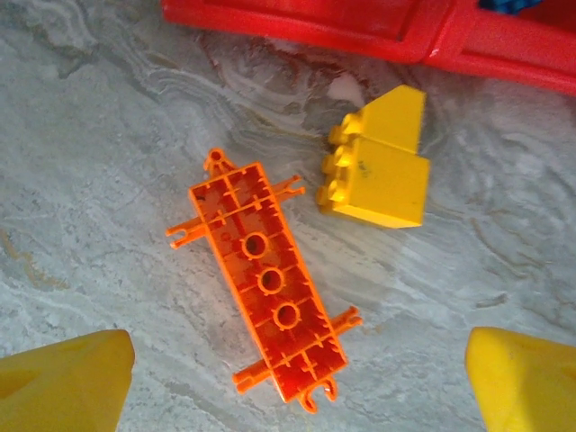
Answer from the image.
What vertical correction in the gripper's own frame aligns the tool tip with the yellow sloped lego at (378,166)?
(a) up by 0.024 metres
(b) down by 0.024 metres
(a) up by 0.024 metres
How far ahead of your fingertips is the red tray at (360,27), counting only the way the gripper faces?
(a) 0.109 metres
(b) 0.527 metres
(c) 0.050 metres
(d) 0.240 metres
(a) 0.109 metres
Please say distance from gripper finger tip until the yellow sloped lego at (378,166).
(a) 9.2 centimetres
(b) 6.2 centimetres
(a) 9.2 centimetres
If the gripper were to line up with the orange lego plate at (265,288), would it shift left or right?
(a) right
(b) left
(b) left
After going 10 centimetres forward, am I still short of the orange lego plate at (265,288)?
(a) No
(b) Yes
(a) No
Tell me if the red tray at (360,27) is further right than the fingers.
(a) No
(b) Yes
(b) Yes
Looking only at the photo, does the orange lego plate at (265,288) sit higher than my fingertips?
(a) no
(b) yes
(b) yes
